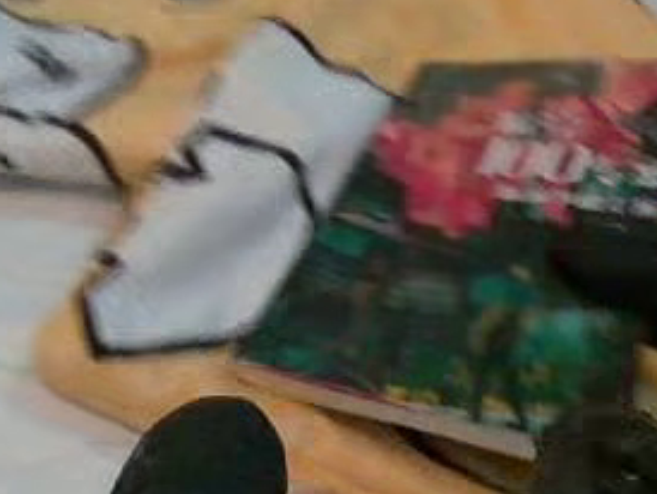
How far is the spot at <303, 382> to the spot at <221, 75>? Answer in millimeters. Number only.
151
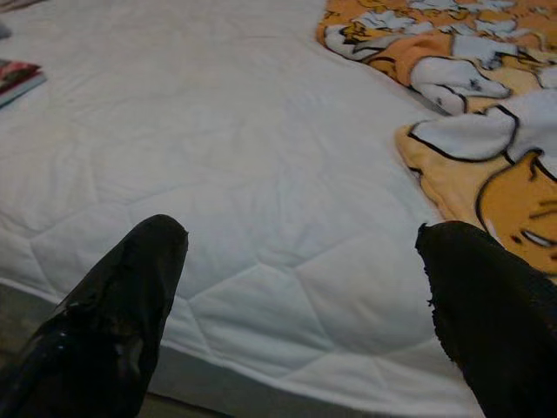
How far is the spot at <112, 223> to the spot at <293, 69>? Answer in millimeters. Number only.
418
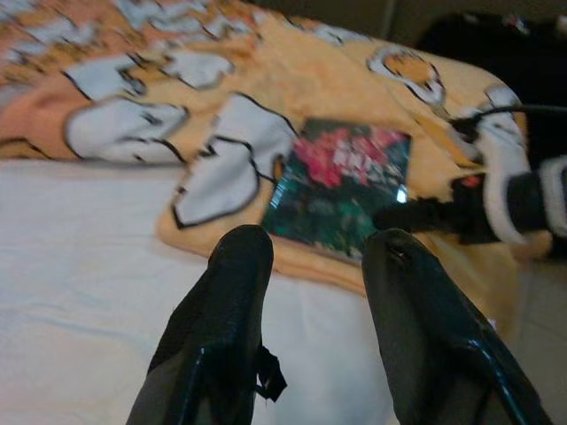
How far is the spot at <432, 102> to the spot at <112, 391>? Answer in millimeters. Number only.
577
